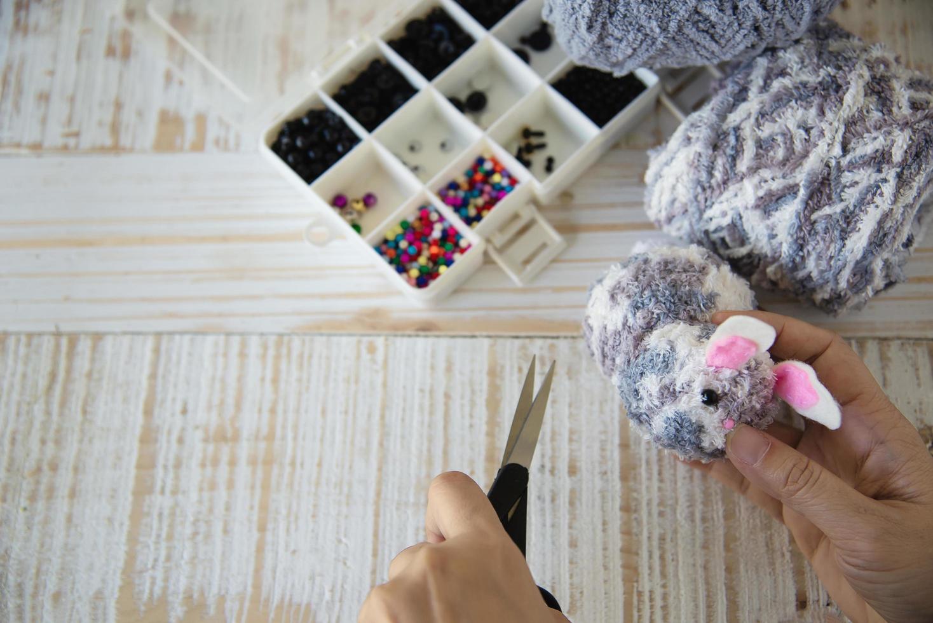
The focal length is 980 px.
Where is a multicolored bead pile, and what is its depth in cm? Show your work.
Position in the image: (422, 246)
Edges: (384, 259), (461, 235)
Size in the image = sqrt((461 - 384)**2 + (259 - 235)**2) = 81 px
True size ~ 3.8 cm
Distance = focal length * true size / size in the image = 980 * 3.8 / 81 = 46.0 cm
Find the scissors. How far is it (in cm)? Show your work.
Position in the image: (518, 463)
Edges: (532, 357), (545, 601)
Size in the image = sqrt((545 - 532)**2 + (601 - 357)**2) = 244 px
True size ~ 9.3 cm
Distance = focal length * true size / size in the image = 980 * 9.3 / 244 = 37.4 cm
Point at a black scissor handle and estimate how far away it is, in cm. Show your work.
Position in the image: (515, 500)
Edges: (502, 466), (548, 606)
Size in the image = sqrt((548 - 502)**2 + (606 - 466)**2) = 147 px
True size ~ 5.6 cm
Distance = focal length * true size / size in the image = 980 * 5.6 / 147 = 37.3 cm
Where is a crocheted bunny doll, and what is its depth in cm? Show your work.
Position in the image: (693, 351)
Edges: (600, 279), (837, 426)
Size in the image = sqrt((837 - 600)**2 + (426 - 279)**2) = 279 px
True size ~ 10.0 cm
Distance = focal length * true size / size in the image = 980 * 10.0 / 279 = 35.1 cm
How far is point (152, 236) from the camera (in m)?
0.482
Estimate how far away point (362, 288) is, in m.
0.472
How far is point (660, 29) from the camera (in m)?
0.380
